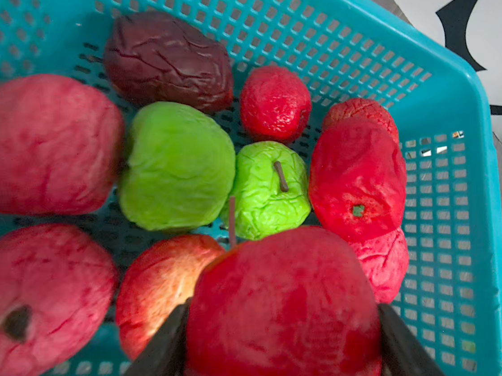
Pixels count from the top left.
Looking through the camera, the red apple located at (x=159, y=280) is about 0.146 m away.
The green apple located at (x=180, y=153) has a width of 0.057 m.
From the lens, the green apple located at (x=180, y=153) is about 0.156 m away.
